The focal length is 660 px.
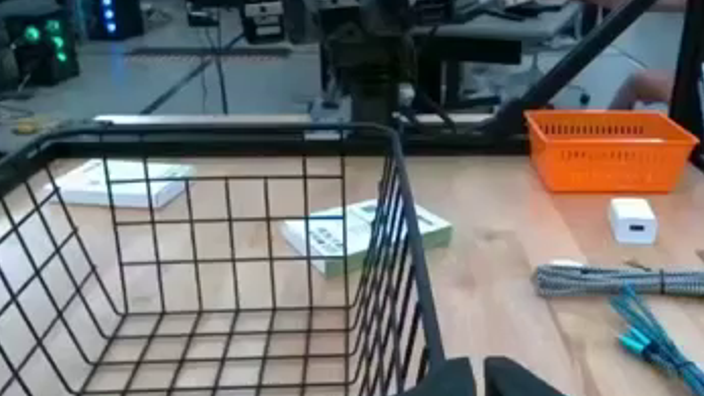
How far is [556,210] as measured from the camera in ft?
1.951

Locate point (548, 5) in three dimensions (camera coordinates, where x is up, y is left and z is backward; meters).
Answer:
(0.389, -0.400, -1.338)

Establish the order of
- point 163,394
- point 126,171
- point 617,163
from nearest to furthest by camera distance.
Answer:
point 163,394 < point 617,163 < point 126,171

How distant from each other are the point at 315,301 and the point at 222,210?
0.189m

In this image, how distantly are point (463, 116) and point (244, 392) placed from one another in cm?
55.1

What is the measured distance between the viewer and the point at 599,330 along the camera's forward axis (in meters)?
0.410

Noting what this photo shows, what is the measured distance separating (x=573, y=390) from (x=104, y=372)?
27.3 cm

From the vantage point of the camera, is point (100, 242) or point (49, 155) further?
point (49, 155)

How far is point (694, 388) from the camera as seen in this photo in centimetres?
33.8

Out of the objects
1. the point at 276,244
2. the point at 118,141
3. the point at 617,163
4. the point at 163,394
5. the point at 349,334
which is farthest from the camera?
the point at 118,141

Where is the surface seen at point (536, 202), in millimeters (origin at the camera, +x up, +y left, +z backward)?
(-4, -177, -617)

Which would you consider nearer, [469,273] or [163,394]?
[163,394]

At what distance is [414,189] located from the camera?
653 mm

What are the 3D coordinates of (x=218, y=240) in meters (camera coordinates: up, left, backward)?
(-0.036, 0.109, -0.554)

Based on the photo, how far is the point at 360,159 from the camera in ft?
2.438

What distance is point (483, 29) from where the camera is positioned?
121.0cm

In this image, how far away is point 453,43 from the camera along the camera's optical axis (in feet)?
3.966

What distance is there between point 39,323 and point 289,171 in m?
0.322

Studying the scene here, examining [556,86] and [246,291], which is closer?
[246,291]

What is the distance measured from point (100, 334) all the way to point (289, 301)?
122mm

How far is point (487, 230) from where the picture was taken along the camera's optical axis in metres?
0.561

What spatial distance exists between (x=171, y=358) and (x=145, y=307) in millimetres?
70

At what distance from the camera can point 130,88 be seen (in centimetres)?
462.4
